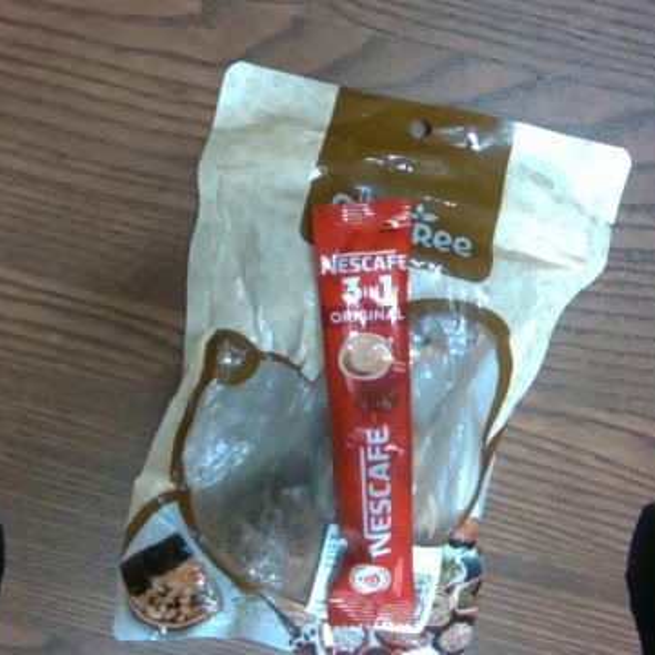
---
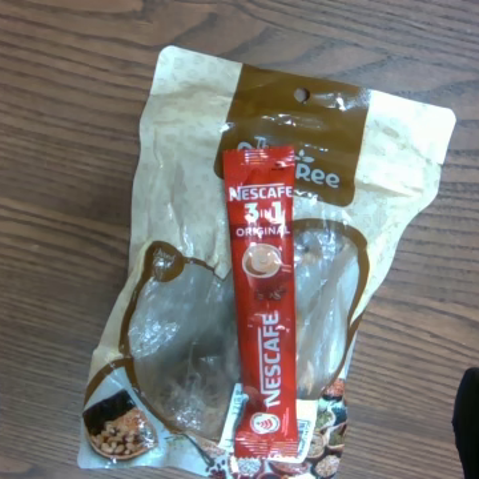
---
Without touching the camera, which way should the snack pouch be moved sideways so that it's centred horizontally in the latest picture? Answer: right
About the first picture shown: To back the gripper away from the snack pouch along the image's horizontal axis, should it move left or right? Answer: left
